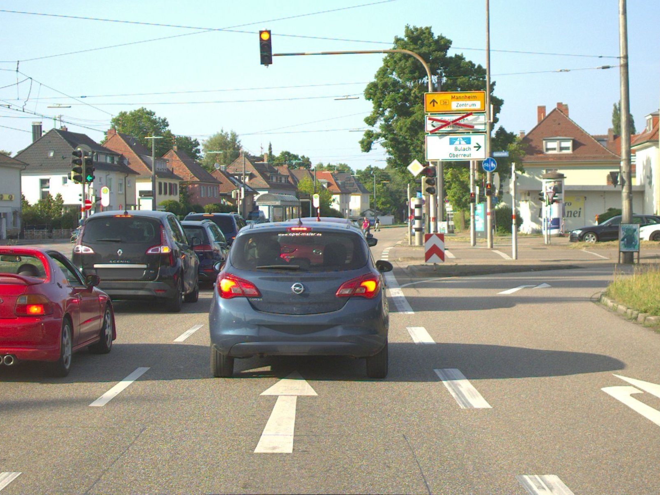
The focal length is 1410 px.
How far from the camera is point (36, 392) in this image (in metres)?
12.1

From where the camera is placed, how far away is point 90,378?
13.1 meters

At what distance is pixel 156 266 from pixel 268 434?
1227 centimetres

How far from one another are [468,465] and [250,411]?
2.76m

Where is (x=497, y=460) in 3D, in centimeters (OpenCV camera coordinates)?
(107, 135, 903)

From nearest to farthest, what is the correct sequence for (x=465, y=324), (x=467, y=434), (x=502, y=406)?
1. (x=467, y=434)
2. (x=502, y=406)
3. (x=465, y=324)

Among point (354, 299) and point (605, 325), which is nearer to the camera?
point (354, 299)

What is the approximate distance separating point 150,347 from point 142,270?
5.97 metres

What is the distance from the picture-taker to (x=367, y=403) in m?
11.7

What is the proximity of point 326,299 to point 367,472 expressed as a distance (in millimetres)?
4369

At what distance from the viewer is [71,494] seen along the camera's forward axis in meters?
7.77

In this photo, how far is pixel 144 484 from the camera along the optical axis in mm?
8135

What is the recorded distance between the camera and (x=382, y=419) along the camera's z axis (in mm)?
10745

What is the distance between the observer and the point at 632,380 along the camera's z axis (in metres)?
13.6

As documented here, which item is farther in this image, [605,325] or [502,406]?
[605,325]

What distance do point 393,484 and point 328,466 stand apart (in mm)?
613

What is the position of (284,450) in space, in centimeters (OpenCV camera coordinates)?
(-30, 131, 919)

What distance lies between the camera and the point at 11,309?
1252 centimetres

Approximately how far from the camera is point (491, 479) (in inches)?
329

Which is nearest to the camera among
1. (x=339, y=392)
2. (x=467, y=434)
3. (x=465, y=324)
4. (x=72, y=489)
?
(x=72, y=489)

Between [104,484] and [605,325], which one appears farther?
[605,325]

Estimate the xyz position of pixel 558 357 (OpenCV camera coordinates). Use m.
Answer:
(2.55, 1.22, 15.85)

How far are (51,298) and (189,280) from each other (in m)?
9.71
